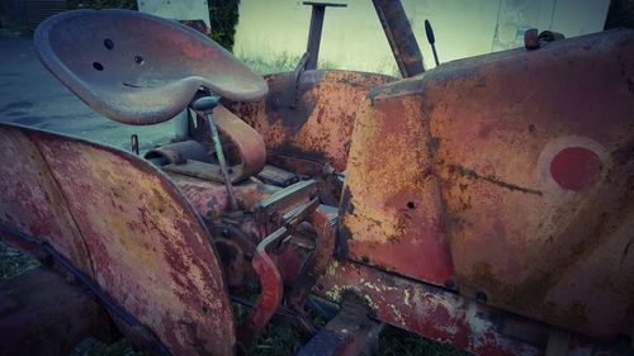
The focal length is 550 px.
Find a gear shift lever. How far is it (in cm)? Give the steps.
Location: (216, 138)
Opposite edges: (203, 96), (235, 210)
Size in pixels = sqrt((235 - 203)^2 + (210 - 96)^2) = 118 px
Actual size: about 24.0 cm
Depth = focal length * actual size / size in pixels = 550 * 24.0 / 118 = 111.9 cm
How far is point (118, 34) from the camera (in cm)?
128.5
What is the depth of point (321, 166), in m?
1.538
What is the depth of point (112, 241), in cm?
107.9
